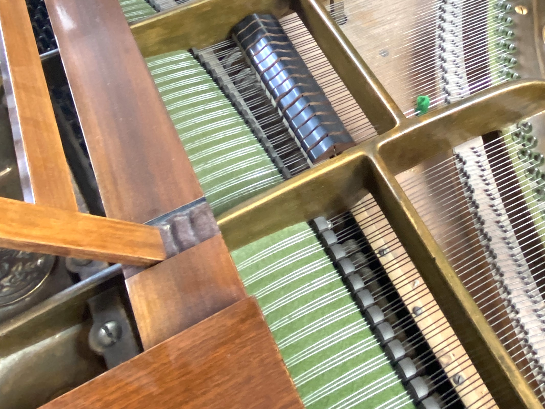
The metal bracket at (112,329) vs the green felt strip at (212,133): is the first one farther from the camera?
No.

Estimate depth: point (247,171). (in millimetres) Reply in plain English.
The depth of point (247,171) is 1009 mm.

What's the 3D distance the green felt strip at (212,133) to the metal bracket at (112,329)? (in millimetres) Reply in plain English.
The real-world distance between the green felt strip at (212,133) and the metal bracket at (112,329) is approximately 303 mm.

